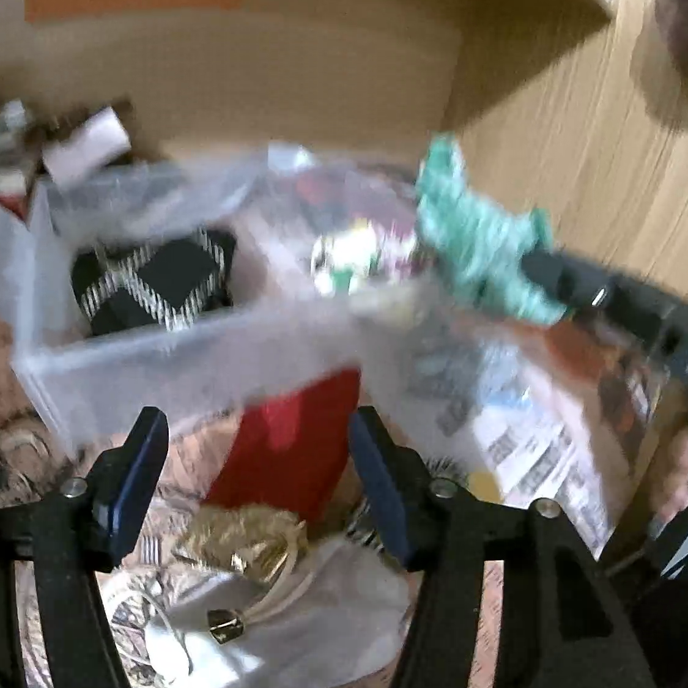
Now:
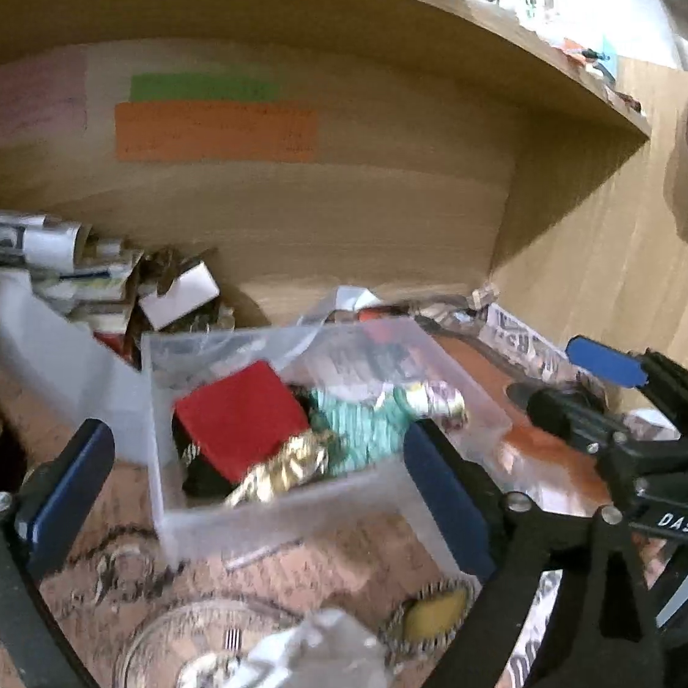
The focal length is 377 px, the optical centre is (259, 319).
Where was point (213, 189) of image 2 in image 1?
[128, 42]
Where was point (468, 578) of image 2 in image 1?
[448, 458]
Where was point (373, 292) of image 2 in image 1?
[309, 150]
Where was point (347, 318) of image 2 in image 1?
[280, 176]
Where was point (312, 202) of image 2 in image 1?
[238, 53]
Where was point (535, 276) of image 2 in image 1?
[489, 147]
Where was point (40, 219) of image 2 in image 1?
out of view
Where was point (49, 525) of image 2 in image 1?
on the gripper
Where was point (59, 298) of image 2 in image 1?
out of view
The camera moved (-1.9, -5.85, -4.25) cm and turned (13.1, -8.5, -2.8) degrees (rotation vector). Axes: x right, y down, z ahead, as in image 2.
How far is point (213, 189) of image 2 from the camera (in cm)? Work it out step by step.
In image 1: (128, 42)
Lens distortion: too large to triangulate
Depth ≈ 37.1 cm
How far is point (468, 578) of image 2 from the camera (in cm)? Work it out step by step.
In image 1: (448, 458)
Lens distortion: too large to triangulate
Depth ≈ 18.8 cm
